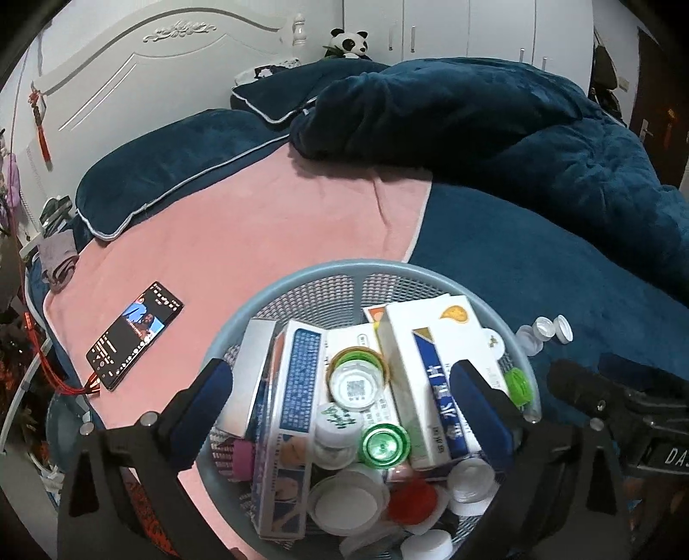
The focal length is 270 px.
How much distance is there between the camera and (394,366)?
0.158 m

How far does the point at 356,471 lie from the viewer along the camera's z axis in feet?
0.405

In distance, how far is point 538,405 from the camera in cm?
14.9

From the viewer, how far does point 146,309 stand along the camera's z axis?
0.908 feet

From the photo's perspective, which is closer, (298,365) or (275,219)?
(298,365)

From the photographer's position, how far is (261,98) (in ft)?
2.223

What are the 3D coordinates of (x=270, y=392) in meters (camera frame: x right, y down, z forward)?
(-0.040, 0.058, 0.134)

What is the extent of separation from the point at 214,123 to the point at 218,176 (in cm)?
27.0

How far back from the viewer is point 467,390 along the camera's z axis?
9.1 cm

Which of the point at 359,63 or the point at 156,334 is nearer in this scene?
the point at 156,334

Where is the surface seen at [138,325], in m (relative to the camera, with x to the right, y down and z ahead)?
(-0.262, 0.049, 0.261)

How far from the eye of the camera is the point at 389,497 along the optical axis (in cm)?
12.0

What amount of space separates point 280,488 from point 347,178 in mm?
554

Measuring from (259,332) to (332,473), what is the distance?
0.114 metres

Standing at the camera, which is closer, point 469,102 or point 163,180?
point 469,102

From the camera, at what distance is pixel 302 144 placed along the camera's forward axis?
506 millimetres

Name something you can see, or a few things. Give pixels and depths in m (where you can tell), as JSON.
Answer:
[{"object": "round light-blue mesh basket", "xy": [301, 275]}, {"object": "dark green cap", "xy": [384, 439], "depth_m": 0.137}, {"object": "pink sheet", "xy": [259, 224], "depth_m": 0.422}, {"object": "phone", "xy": [134, 334], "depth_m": 0.252}, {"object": "QR label", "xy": [355, 385], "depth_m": 0.153}, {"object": "bunched duvet", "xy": [452, 116], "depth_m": 0.384}]

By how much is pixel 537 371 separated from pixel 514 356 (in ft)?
0.356
